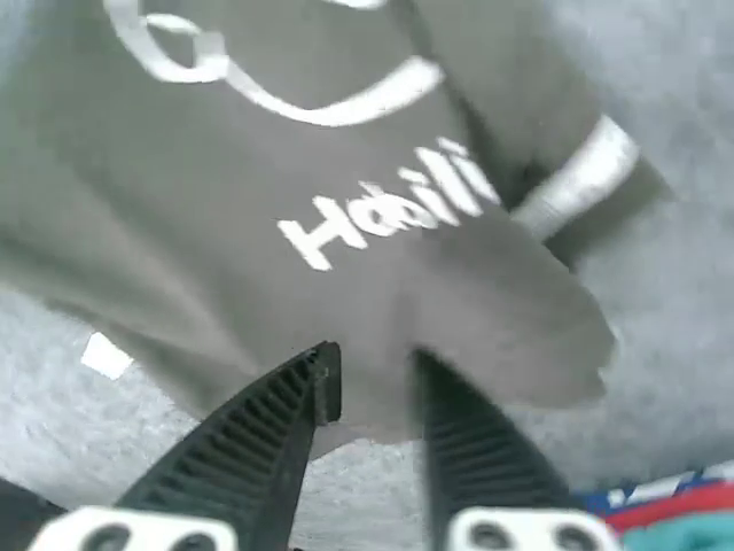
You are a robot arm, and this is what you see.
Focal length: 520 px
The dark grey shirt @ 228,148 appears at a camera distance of 15.2 cm.
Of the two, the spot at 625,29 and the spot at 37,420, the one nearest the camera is the spot at 625,29.
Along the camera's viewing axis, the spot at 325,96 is 14.7 cm out.
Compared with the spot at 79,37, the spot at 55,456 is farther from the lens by 10.8 cm.
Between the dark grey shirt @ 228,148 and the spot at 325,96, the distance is 3.2 cm.
